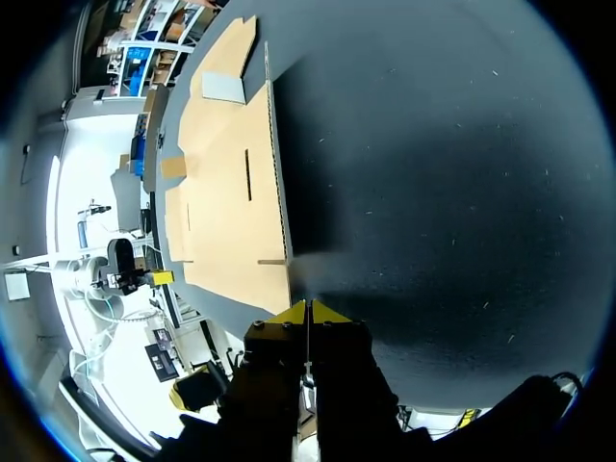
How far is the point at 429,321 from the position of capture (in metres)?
0.074

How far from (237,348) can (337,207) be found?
8.986 feet

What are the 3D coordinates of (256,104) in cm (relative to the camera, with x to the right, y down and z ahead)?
(-4.4, -10.3, 13.7)

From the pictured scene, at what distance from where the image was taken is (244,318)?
185 mm

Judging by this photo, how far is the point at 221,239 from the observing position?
19.4 centimetres

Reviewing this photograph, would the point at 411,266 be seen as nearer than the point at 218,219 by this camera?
Yes

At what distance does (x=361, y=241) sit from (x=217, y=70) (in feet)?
0.969

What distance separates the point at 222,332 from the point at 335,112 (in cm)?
301.2

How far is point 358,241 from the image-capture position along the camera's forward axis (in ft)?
0.314

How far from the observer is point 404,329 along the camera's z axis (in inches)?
3.24

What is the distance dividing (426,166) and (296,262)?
0.090 m

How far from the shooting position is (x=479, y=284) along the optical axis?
0.192 ft

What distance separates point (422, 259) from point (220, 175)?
0.616 ft

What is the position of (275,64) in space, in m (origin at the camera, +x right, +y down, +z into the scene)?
(-0.028, -0.134, 0.120)

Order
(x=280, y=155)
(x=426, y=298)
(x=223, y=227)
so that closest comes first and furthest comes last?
1. (x=426, y=298)
2. (x=280, y=155)
3. (x=223, y=227)

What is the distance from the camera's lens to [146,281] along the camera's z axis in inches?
11.17

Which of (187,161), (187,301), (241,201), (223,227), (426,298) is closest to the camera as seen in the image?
(426,298)

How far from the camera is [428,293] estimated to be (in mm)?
74

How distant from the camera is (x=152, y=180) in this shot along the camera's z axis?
134.0cm

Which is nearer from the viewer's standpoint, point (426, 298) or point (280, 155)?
point (426, 298)

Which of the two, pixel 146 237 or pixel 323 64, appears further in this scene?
pixel 146 237

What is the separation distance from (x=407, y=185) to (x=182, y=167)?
1.073 feet

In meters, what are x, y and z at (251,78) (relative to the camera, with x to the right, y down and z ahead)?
(-0.054, -0.141, 0.142)
